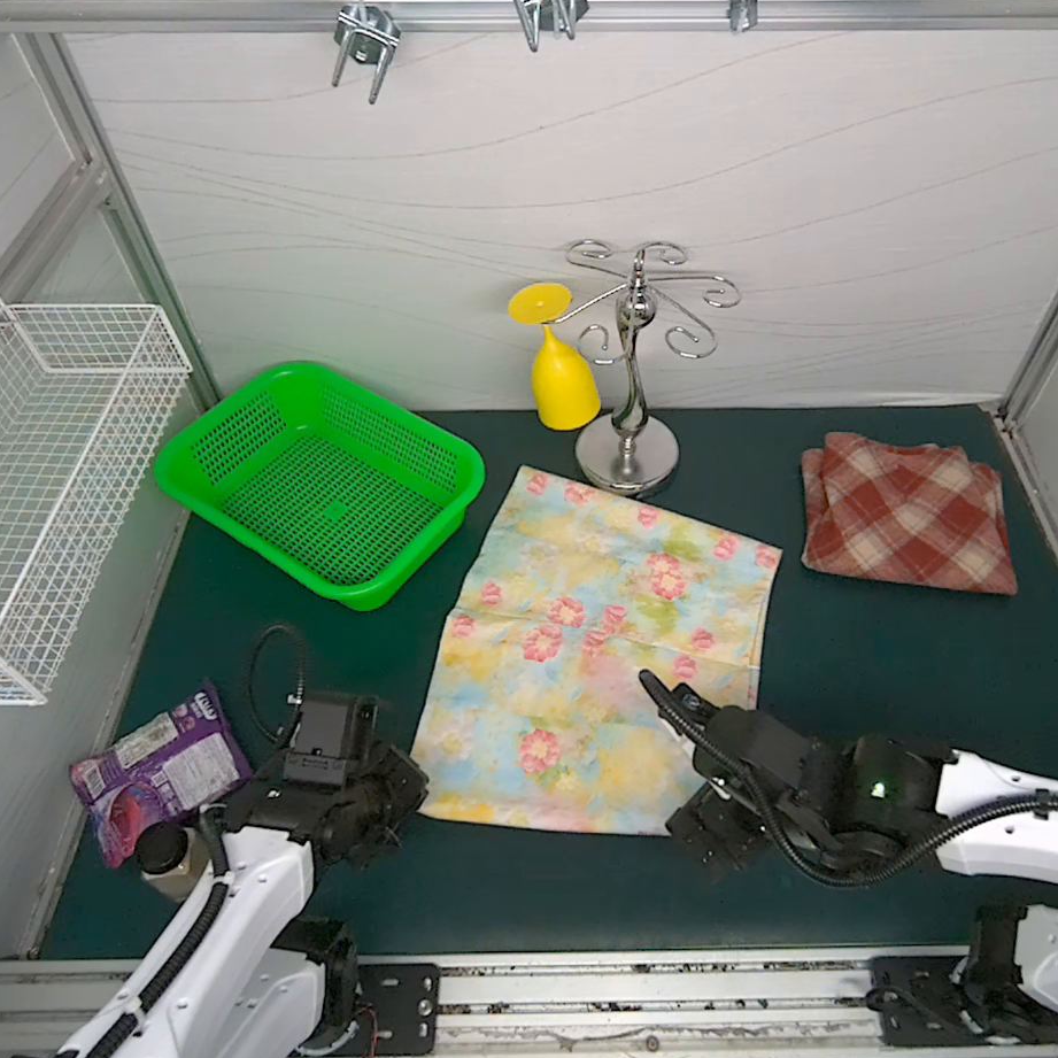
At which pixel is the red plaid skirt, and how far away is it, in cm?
(918, 515), 108.9 cm
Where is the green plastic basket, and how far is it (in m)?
(337, 481), 1.147 m
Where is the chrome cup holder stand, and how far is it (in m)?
(633, 449), 1.169 m
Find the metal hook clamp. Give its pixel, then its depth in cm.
(743, 0), 80.3 cm
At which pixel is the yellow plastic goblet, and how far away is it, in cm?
(565, 384), 103.8 cm
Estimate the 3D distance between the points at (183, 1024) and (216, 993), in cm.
3.3
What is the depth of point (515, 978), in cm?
78.1
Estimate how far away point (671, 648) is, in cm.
99.0
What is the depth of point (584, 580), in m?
1.054
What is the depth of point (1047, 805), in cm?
49.5
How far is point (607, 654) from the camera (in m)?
0.970
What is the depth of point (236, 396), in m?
1.152
